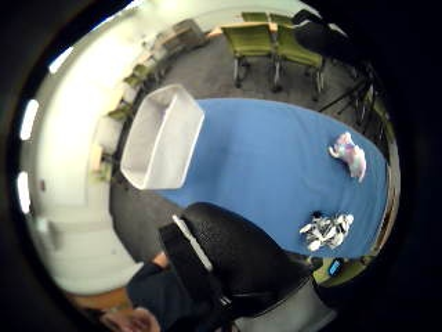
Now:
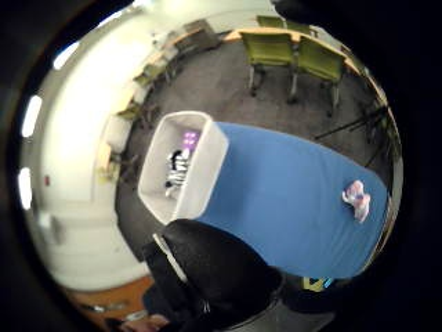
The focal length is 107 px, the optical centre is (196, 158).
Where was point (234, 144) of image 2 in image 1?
[211, 115]
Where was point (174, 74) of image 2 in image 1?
[163, 73]
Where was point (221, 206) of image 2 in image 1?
[202, 175]
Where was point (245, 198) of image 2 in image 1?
[225, 163]
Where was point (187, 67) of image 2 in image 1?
[175, 66]
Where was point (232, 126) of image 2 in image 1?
[210, 101]
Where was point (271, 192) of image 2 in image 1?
[251, 153]
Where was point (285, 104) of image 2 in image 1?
[269, 92]
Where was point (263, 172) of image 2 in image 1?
[240, 134]
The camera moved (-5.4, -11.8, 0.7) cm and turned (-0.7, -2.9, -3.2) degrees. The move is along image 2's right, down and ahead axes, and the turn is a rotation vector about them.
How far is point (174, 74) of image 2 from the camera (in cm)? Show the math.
In image 1: (163, 73)
Lens distortion: too large to triangulate
Depth by eye ≈ 190.6 cm
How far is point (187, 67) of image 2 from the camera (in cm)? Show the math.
In image 1: (175, 66)
Lens distortion: too large to triangulate
Depth by eye ≈ 188.8 cm
